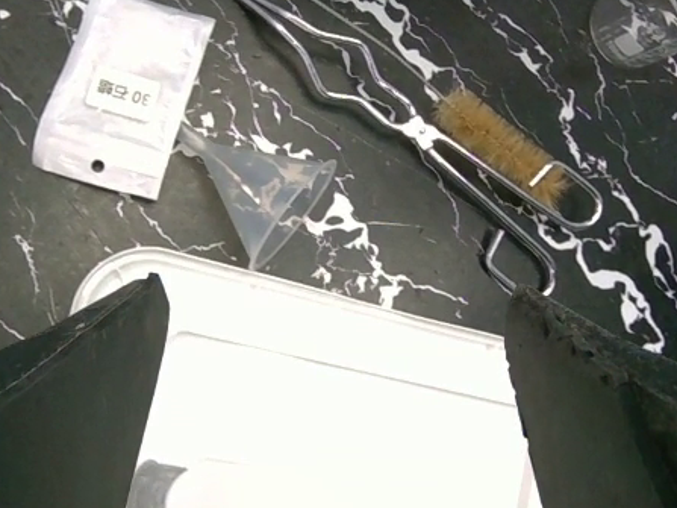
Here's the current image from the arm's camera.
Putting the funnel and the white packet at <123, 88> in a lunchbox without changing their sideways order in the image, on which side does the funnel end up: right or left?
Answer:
right
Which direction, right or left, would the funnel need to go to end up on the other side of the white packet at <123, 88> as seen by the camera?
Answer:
left
